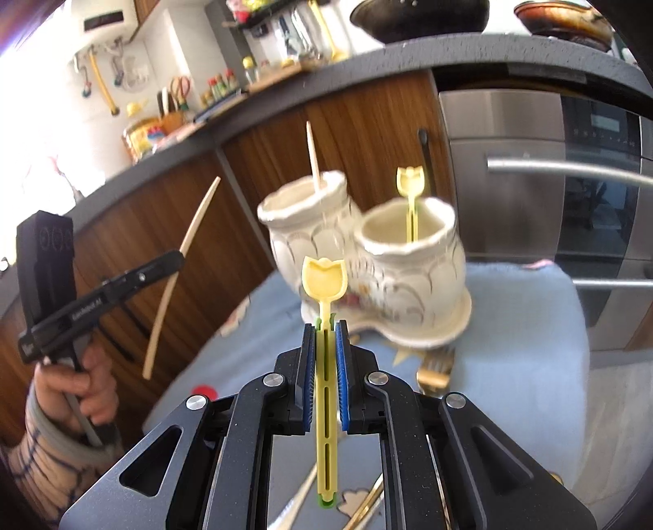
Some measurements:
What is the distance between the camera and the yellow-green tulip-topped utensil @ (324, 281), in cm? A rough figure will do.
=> Depth: 14 centimetres.
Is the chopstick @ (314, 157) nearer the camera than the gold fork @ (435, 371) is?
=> No.
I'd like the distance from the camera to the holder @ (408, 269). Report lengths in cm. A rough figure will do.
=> Its depth is about 16 centimetres.
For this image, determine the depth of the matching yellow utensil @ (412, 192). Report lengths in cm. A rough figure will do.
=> About 20 centimetres from the camera.
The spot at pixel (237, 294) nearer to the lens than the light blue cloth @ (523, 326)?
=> No.
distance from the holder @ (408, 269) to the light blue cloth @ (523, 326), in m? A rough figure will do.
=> roughly 0.15 metres
